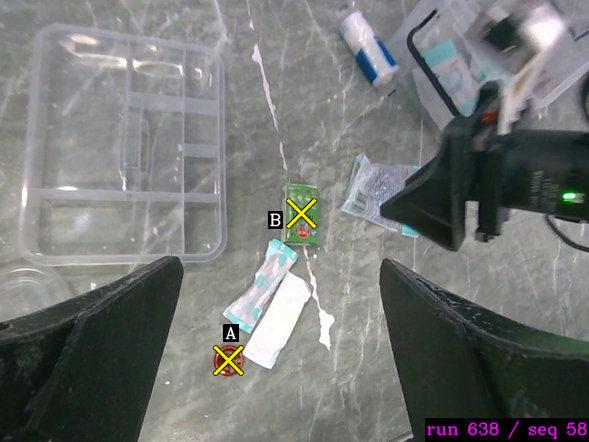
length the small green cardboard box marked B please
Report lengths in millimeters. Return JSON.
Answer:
{"answer_mm": 59}
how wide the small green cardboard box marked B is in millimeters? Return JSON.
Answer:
{"answer_mm": 34}
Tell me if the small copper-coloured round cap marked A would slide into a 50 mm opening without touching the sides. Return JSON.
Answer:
{"answer": true}
